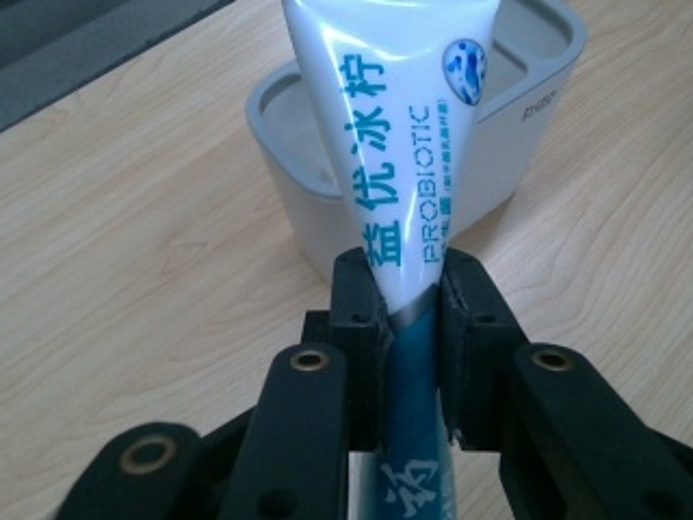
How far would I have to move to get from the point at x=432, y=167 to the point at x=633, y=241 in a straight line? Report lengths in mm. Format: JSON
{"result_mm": 249}
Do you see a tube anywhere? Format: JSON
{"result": true}
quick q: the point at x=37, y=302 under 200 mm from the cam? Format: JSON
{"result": false}
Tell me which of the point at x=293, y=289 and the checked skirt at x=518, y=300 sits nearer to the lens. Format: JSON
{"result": null}
